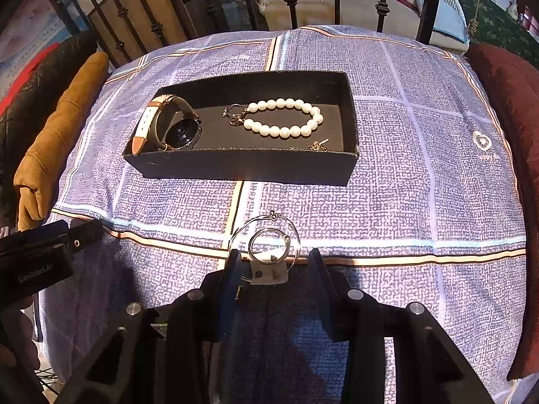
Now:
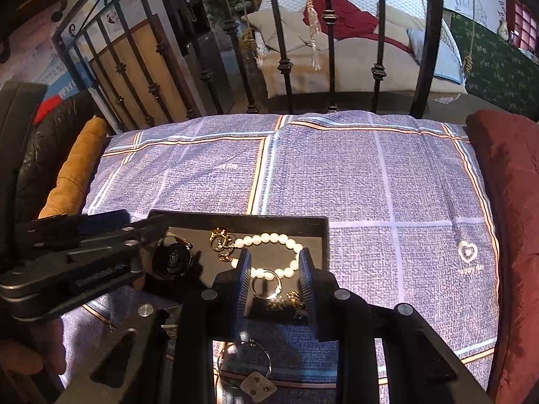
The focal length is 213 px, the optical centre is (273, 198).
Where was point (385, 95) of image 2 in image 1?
hidden
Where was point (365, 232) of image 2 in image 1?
[381, 104]
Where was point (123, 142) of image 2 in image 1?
[127, 68]
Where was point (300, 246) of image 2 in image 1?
[318, 108]
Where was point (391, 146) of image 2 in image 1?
[396, 52]
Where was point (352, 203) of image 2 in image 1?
[365, 83]
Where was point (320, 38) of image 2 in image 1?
out of view
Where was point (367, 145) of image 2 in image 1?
[374, 49]
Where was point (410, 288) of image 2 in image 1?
[434, 158]
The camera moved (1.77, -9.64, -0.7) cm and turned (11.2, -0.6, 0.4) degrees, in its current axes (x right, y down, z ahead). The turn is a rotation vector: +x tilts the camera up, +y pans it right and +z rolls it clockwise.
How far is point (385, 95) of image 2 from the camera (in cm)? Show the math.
Same point in image 1: hidden, so can't triangulate
Estimated depth ≈ 92.5 cm
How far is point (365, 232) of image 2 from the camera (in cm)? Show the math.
Same point in image 1: (381, 104)
Lens distortion: too large to triangulate
Estimated depth ≈ 20.8 cm
